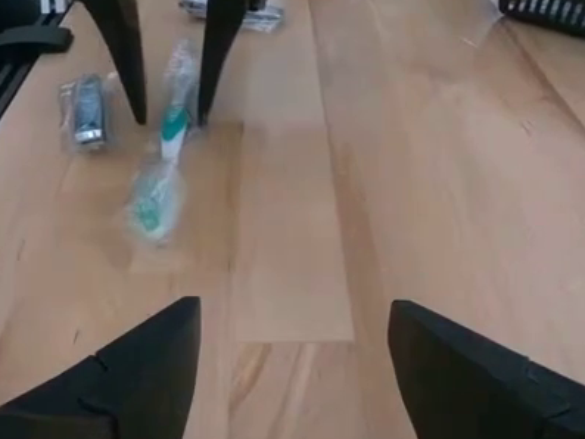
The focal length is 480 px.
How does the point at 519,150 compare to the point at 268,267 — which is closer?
the point at 268,267

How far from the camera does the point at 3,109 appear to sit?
11.20 inches

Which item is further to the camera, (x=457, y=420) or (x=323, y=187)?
(x=323, y=187)

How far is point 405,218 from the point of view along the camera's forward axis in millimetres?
222

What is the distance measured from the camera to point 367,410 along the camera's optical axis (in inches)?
6.33

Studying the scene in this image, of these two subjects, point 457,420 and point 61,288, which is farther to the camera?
point 61,288

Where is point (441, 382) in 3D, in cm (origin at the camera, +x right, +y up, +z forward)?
(2.5, -2.8, 8.2)

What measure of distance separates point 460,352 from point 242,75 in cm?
26.4

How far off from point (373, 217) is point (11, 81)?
0.256 meters

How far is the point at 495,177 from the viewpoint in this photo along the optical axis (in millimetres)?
241

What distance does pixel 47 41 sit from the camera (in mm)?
329

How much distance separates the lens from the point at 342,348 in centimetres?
17.7

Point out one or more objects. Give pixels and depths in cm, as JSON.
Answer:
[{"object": "handle", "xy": [171, 81], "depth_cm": 30.4}]

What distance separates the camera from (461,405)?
0.247 feet

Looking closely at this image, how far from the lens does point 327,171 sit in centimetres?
24.4

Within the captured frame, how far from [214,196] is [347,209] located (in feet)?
0.210

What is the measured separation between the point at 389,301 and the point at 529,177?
0.106 meters

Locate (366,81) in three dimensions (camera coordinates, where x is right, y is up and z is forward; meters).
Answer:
(0.045, 0.085, 0.302)
